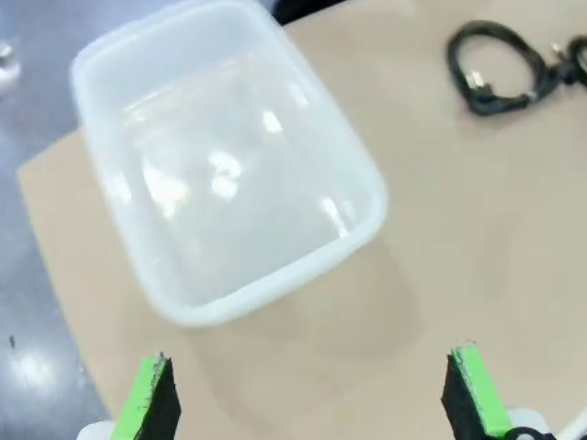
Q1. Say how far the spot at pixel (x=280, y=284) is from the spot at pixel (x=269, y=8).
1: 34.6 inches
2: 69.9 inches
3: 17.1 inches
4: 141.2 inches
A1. 2

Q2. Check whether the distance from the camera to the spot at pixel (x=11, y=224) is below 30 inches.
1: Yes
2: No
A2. 2

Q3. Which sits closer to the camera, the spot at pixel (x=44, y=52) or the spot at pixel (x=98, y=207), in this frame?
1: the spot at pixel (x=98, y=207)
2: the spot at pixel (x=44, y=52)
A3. 1

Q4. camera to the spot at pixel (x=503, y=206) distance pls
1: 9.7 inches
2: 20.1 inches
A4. 2

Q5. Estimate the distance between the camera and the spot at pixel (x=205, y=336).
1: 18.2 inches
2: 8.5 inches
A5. 1

